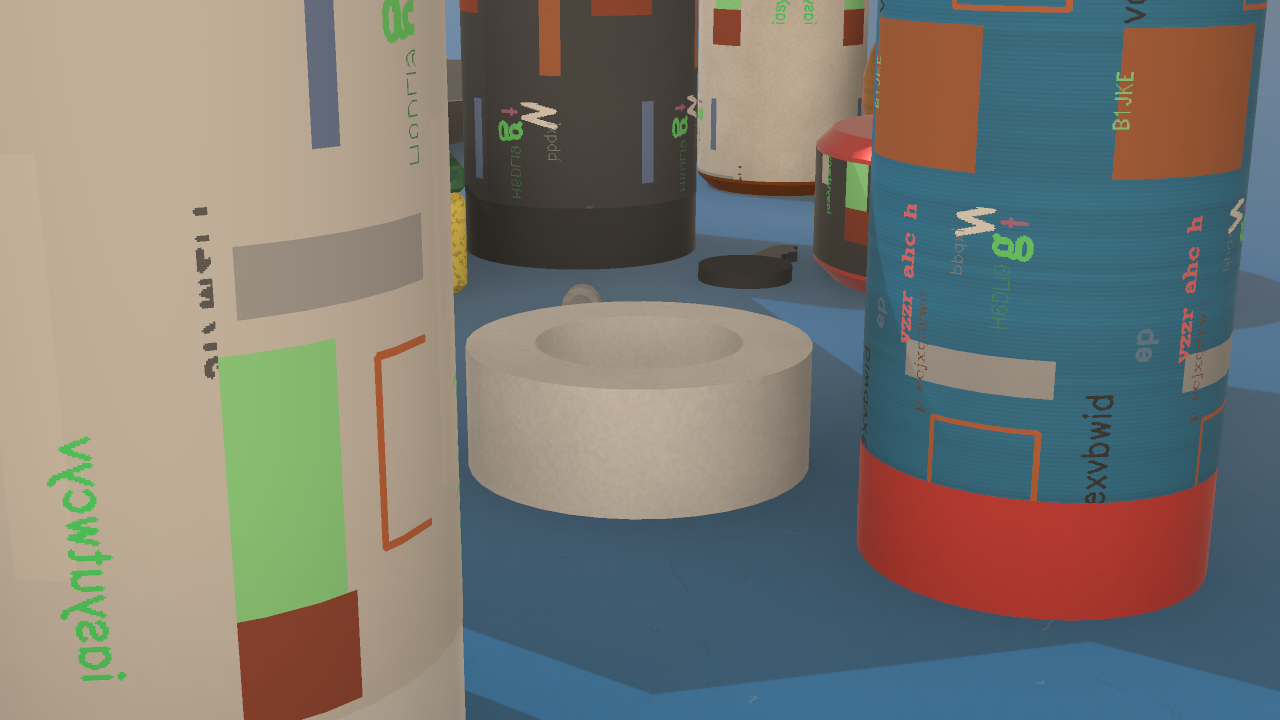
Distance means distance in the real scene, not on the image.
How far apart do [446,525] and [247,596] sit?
23 millimetres

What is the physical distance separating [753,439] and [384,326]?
0.10 m

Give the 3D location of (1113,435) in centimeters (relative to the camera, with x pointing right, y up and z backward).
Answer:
(5.5, -0.9, -18.3)

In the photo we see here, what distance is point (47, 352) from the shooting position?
11.8 centimetres

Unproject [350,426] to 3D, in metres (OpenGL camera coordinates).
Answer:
(-0.024, -0.005, -0.129)

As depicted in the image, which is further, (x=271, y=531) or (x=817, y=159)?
(x=817, y=159)

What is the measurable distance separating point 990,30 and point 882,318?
0.127ft

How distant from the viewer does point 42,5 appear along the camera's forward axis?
11.1 cm

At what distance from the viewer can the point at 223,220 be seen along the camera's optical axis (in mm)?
119

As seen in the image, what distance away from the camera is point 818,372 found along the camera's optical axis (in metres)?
0.29

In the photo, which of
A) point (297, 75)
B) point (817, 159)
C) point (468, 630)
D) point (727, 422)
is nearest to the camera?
point (297, 75)

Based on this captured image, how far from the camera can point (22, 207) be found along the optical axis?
11.5cm

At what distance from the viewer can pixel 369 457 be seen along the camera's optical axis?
0.13m

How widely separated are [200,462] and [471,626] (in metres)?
0.07

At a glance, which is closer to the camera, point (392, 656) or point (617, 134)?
point (392, 656)

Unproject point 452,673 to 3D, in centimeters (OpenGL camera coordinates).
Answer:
(-1.8, -3.0, -15.0)

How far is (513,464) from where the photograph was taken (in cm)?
22.6

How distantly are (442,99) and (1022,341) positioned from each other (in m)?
0.08

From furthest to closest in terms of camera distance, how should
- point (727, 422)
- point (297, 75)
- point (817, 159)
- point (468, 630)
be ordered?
point (817, 159) > point (727, 422) > point (468, 630) > point (297, 75)

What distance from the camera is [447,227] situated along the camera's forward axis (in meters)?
0.14

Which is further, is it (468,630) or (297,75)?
(468,630)

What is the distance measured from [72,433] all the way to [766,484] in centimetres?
12.5

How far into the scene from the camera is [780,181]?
48.2cm
